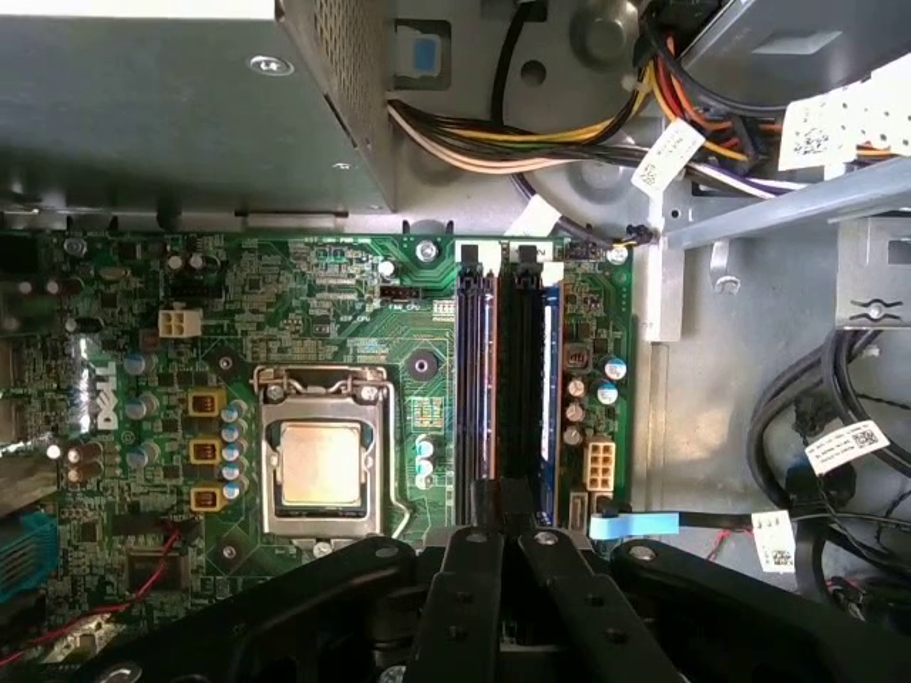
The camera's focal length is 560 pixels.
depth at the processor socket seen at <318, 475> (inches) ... 8
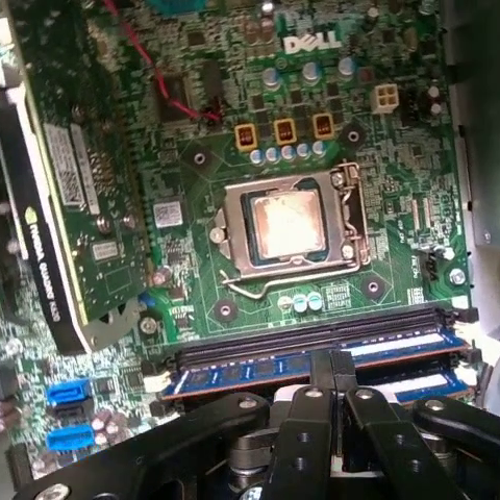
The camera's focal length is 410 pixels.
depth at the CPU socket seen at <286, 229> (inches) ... 8
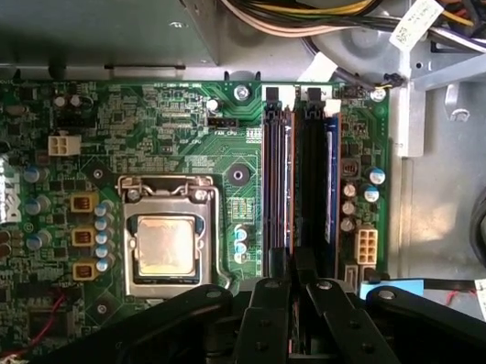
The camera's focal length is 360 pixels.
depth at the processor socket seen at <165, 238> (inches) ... 8
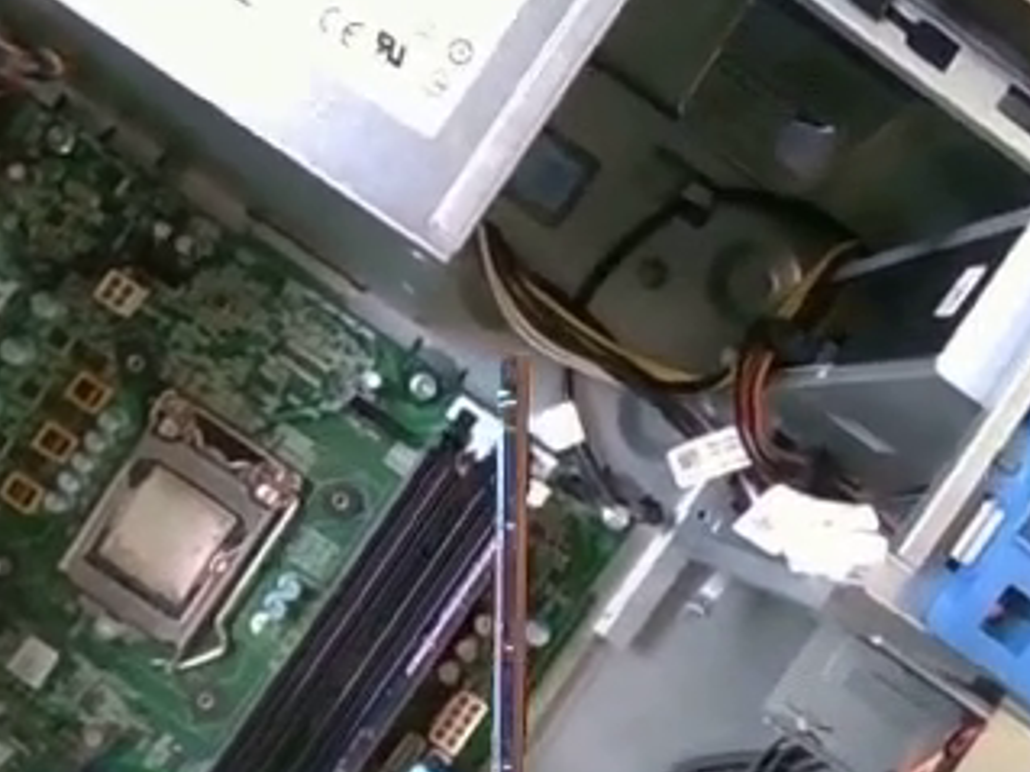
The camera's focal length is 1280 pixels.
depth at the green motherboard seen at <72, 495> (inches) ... 15
